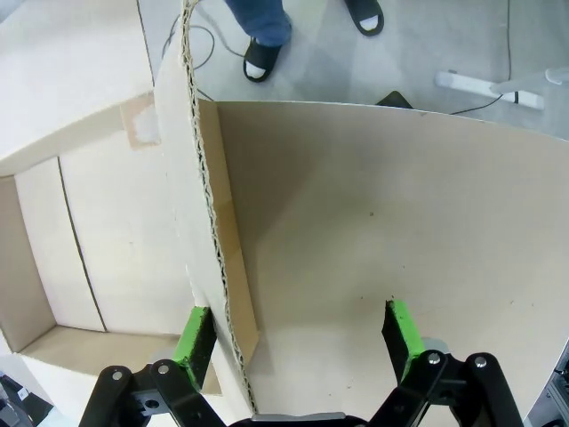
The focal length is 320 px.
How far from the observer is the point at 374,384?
333mm

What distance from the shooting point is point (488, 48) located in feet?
2.869

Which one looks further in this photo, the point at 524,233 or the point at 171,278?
the point at 171,278

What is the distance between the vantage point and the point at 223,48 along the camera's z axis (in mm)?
1048

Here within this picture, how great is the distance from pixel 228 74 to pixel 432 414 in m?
1.150

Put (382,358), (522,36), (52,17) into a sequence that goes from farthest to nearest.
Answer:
1. (522,36)
2. (382,358)
3. (52,17)

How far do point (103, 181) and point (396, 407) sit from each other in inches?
14.10

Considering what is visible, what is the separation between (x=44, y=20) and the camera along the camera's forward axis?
0.556ft

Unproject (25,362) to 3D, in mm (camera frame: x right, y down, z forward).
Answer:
(-374, 203, 320)

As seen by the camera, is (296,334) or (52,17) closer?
(52,17)

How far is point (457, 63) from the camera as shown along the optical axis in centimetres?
91.6

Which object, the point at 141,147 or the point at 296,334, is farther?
the point at 296,334

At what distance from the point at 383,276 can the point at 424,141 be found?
5.20 inches

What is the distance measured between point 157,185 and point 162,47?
1.093 m

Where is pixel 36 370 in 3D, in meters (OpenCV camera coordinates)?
(-0.349, 0.209, 0.317)

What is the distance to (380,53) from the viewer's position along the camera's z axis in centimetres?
96.3

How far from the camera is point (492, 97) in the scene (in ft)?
2.971

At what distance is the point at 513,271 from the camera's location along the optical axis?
27.3 cm

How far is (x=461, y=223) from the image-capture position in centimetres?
27.3

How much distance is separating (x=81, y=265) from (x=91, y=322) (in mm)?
88

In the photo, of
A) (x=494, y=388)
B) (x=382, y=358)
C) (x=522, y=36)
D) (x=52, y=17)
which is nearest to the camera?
(x=494, y=388)

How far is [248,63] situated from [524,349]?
3.593 feet

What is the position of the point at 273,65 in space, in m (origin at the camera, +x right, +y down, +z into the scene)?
(-0.041, -0.541, 1.026)
